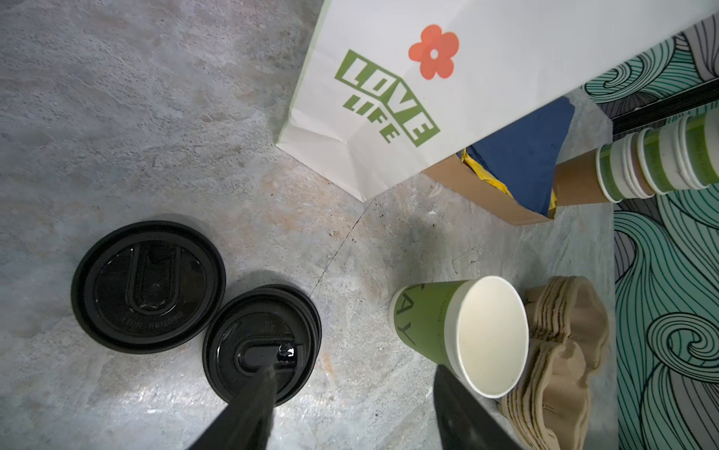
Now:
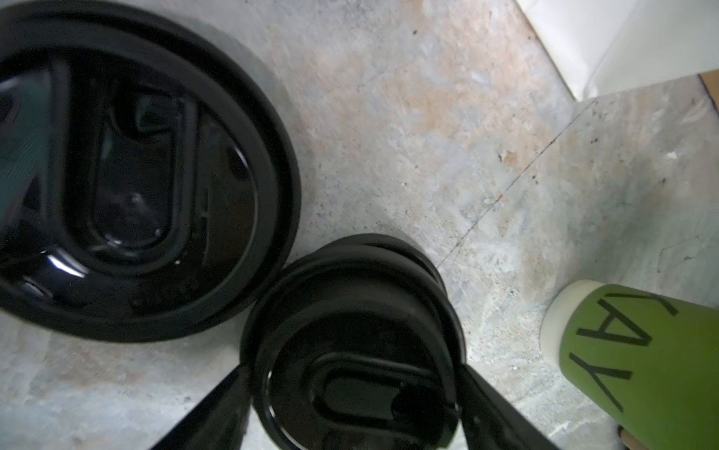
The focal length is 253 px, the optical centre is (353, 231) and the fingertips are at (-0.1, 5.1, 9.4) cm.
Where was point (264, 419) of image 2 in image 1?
[216, 379]
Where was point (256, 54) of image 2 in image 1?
[201, 219]
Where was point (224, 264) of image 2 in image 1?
[193, 305]
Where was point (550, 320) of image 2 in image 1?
[390, 313]
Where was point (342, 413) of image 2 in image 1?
[254, 366]
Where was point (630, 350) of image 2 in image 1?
[408, 312]
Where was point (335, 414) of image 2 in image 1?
[250, 367]
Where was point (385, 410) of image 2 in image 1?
[274, 358]
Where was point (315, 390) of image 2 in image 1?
[239, 357]
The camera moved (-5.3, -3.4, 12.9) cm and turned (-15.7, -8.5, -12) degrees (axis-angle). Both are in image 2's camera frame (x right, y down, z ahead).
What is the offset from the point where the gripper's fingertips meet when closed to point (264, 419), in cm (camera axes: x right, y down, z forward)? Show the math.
Same point in image 1: (216, 379)
Lens distortion: small
With the camera's turn undone = (216, 379) rotated by (15.7, 8.5, 12) degrees = (255, 269)
Shift in y = 269 − 419 = -150 px
Pixels from centre = 269 − 231 = 38 px
Depth = (focal length × move down − pixels from centre × move ahead) / shift = (253 × (-3.4) − 38 × 12.9) / (-150) = (-860.2 − 490.2) / (-150) = -1350.4 / (-150) = 9.0 cm
Right of the camera ≈ -3.2 cm
Down from the camera ≈ 6.3 cm
From the fingertips = (right, down, depth) − fingertips = (-3.2, 6.3, 9.0) − (-0.1, 5.1, 9.4) = (-3.1, 1.2, -0.4) cm
Between the fingers? maybe
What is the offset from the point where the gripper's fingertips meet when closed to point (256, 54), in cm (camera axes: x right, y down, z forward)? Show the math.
Same point in image 1: (201, 219)
Lens distortion: small, but non-square pixels can throw off triangulation
Depth by eye ≈ 8.9 cm
Right of the camera ≈ -3.4 cm
Down from the camera ≈ -5.8 cm
From the fingertips = (right, down, depth) − fingertips = (-3.4, -5.8, 8.9) − (-0.1, 5.1, 9.4) = (-3.3, -10.9, -0.5) cm
Between the fingers? no
